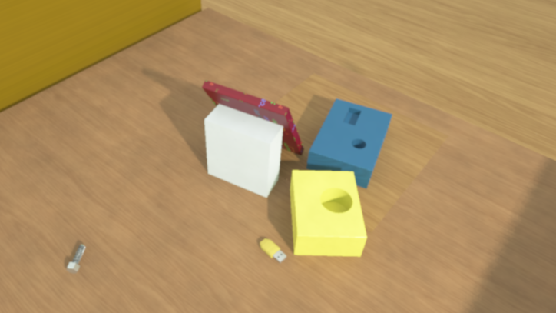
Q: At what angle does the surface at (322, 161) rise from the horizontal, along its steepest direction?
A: about 90 degrees
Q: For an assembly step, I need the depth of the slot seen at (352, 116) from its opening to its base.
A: about 9mm
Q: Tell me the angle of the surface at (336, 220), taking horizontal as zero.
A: about 0 degrees
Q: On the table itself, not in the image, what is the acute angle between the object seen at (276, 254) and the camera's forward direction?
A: about 50 degrees
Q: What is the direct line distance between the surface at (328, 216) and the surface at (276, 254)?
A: about 77mm
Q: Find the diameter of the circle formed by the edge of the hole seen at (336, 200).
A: about 40mm
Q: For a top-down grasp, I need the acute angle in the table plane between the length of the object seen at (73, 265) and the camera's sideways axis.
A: about 86 degrees
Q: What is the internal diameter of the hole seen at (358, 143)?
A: about 21mm
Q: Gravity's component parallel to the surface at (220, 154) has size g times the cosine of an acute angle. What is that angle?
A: about 0 degrees
